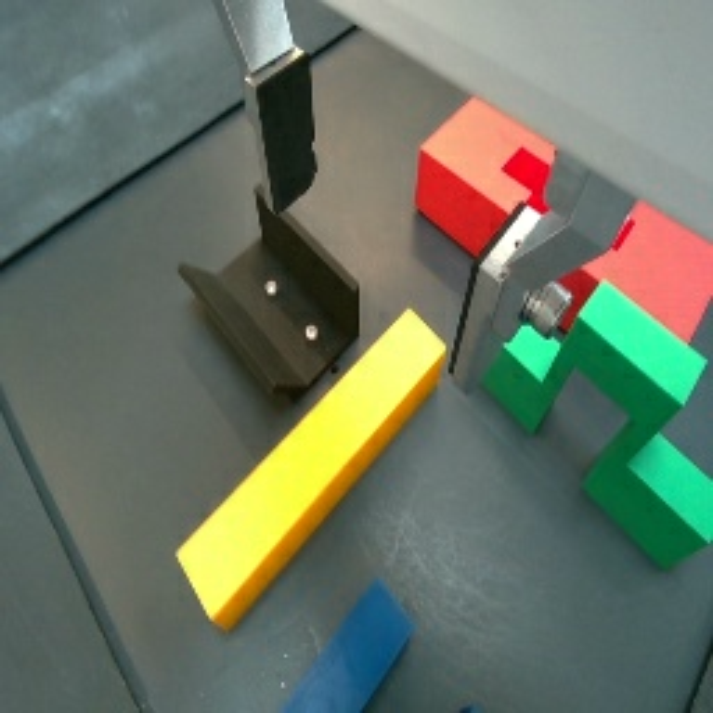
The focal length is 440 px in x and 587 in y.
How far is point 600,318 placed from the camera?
0.24m

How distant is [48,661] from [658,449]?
365 millimetres

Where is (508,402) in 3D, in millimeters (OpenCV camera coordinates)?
(119, 26, 323)

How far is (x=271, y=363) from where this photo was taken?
320 mm

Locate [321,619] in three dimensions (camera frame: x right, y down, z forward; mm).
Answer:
(-17, 123, 268)

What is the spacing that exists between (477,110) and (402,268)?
0.441 ft

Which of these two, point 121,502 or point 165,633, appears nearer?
point 165,633

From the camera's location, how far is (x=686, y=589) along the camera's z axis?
27.4cm

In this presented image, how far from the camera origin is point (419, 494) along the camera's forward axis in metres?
0.30

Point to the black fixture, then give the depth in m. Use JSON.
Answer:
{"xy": [274, 307], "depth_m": 0.364}

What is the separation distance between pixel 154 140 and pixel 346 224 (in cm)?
21.3

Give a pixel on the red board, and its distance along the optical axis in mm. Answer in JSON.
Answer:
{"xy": [483, 174], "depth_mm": 363}

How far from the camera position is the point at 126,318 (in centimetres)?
36.8

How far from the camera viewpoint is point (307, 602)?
27.2 centimetres

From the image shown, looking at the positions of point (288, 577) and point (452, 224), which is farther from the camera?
point (452, 224)

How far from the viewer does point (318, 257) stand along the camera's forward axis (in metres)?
0.33

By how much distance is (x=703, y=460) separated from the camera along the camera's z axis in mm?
311

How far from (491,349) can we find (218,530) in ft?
0.62
